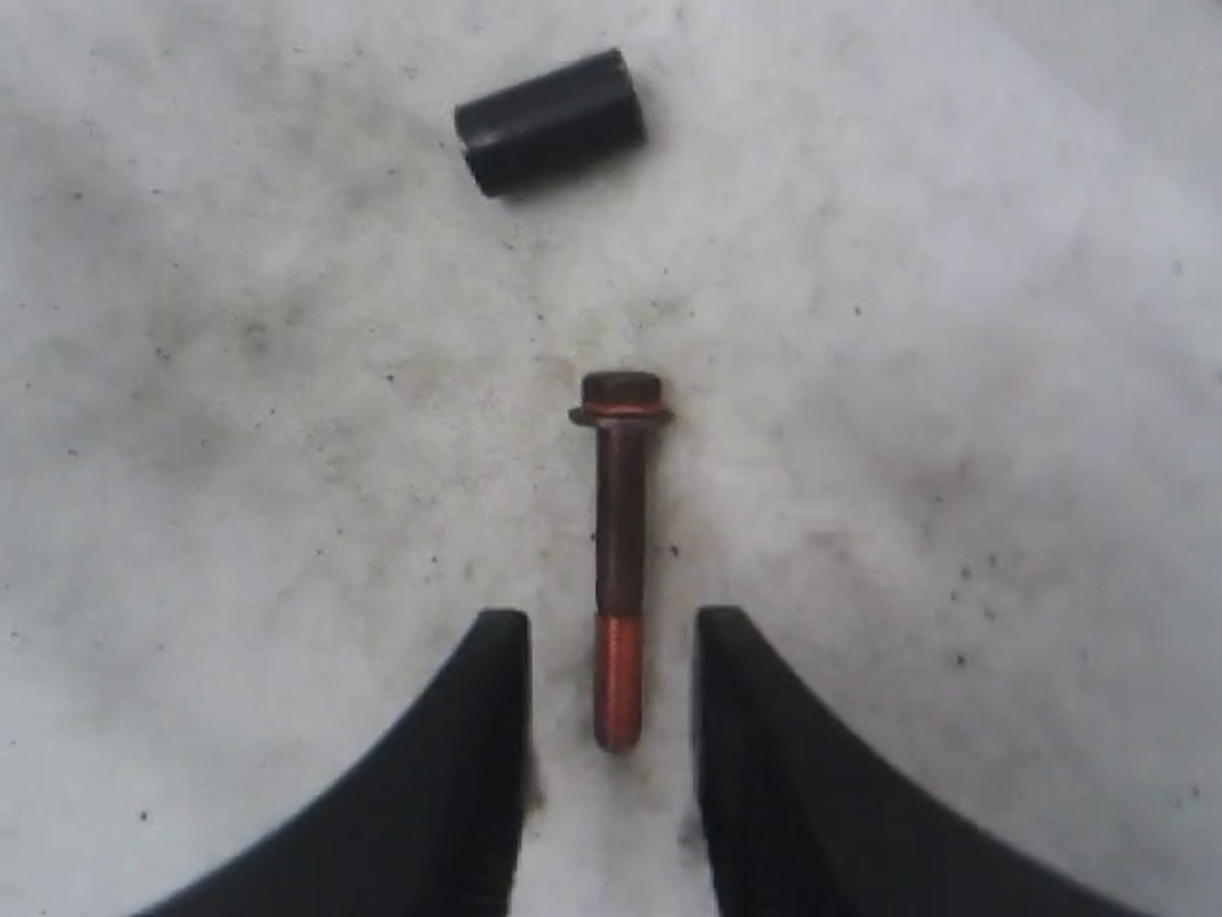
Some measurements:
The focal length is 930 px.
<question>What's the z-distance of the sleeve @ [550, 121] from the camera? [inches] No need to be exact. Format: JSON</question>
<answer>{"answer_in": 7}</answer>
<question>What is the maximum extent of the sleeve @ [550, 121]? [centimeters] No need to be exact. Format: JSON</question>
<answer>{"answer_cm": 3}</answer>
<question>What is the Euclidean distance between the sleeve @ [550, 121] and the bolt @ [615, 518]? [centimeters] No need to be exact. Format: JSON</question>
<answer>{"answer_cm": 8}</answer>
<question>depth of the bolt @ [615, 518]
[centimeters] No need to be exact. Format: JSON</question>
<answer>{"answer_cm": 18}</answer>
